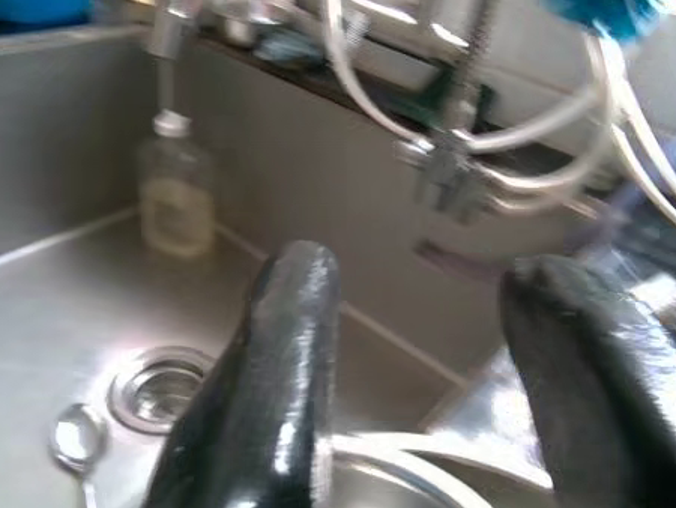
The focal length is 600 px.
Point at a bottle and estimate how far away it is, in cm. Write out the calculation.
Position in the image: (175, 164)
Edges: (141, 186), (211, 182)
Apparent size = sqrt((211 - 141)^2 + (186 - 182)^2) = 70 px
Real size: about 7.9 cm
Depth = focal length * real size / apparent size = 600 * 7.9 / 70 = 67.7 cm
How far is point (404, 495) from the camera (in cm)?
18.9
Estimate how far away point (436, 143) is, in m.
0.36
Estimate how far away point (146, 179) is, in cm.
65.3
